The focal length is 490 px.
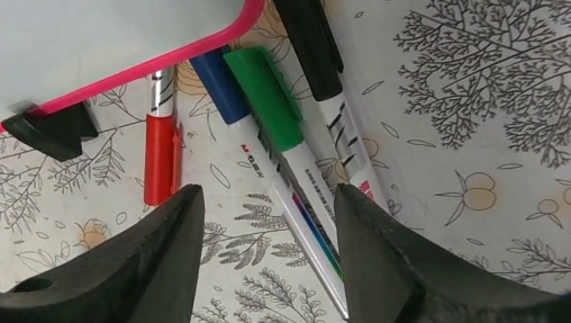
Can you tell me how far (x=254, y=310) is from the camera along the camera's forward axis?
22.9cm

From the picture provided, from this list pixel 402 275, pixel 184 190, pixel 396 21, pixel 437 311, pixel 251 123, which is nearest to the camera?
pixel 437 311

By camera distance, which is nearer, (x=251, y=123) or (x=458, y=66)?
(x=458, y=66)

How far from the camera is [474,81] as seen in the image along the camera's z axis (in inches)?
6.43

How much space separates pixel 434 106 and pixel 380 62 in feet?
0.079

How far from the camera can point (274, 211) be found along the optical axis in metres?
0.205

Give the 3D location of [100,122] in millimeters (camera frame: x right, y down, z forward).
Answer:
(-83, -18, 214)

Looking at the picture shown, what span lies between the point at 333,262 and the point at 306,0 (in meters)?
0.102

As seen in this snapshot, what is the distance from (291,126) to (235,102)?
23 millimetres

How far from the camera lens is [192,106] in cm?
19.8

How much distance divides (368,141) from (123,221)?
12.5cm

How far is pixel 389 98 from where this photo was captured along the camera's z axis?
17.3cm

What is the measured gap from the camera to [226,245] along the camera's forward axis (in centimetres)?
21.9

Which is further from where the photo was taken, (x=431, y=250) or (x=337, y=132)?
(x=337, y=132)

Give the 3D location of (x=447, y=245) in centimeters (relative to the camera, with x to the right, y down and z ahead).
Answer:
(6.2, 3.2, 18.9)

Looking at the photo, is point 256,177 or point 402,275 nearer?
point 402,275

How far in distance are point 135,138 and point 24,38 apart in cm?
7.0

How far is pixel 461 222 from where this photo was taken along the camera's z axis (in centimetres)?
18.4

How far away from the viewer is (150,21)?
146 millimetres

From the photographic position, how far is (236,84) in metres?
0.182

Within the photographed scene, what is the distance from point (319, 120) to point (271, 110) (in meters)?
0.020

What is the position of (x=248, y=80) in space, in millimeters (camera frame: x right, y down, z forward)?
(-13, -29, 175)

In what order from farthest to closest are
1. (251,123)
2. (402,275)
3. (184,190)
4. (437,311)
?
(251,123), (184,190), (402,275), (437,311)
